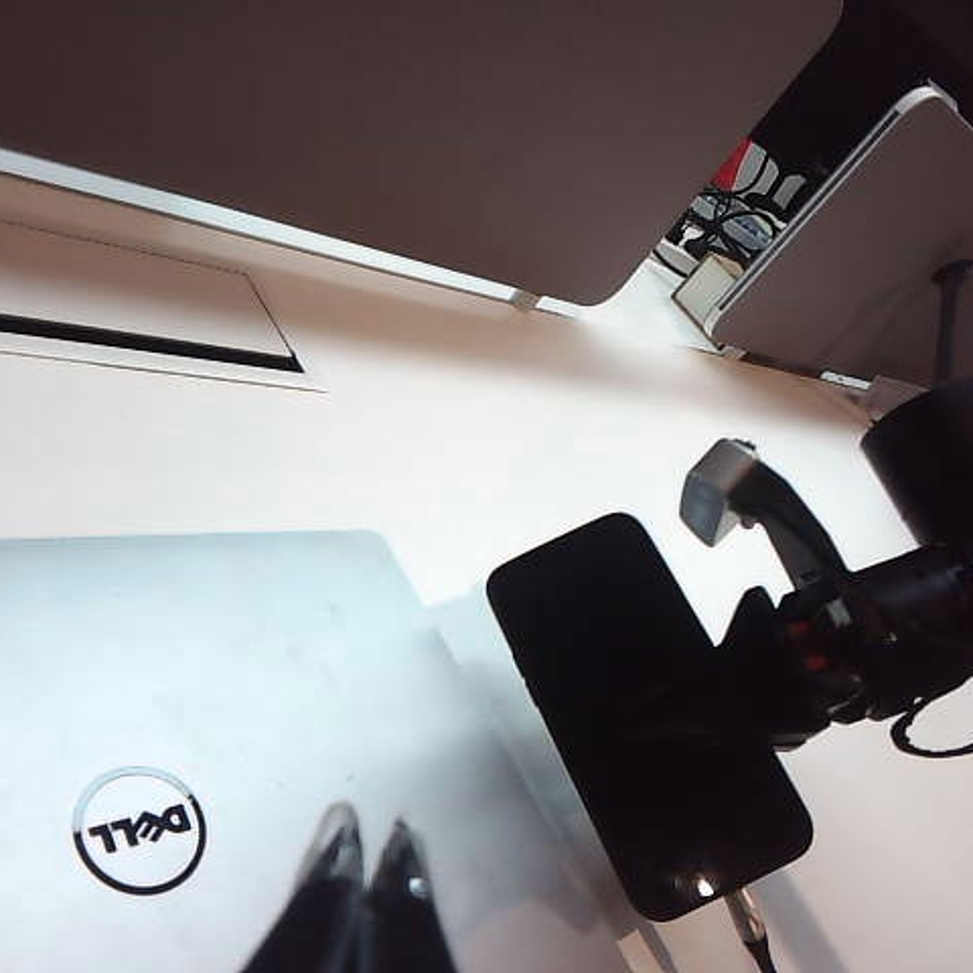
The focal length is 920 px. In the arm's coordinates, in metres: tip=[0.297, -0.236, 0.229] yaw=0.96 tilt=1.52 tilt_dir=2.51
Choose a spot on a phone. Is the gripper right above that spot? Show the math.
Phone: at (647, 710)
Going straight down, the gripper lands: below the image
Gap right in the image: about 0.170 m
Gap up in the image: about 0.213 m
Image right, in the arm's axes = (cos(yaw), sin(yaw)) = (cos(0.96), sin(0.96)) = (0.574, 0.819)
Image up, in the arm's axes = (-sin(yaw), cos(yaw)) = (-0.819, 0.574)
Move = gap right * image right + gap up * image up = 0.170 * (0.574, 0.819) + 0.213 * (-0.819, 0.574) = (-0.077, 0.261) m
New position = tip + move = (0.297, -0.236) + (-0.077, 0.261) = (0.220, 0.025) m
Length of the move = sqrt((-0.077)^2 + 0.261^2) = 0.272 m
Lined up (within 0.02 m)? 0.272 >= 0.02, so no
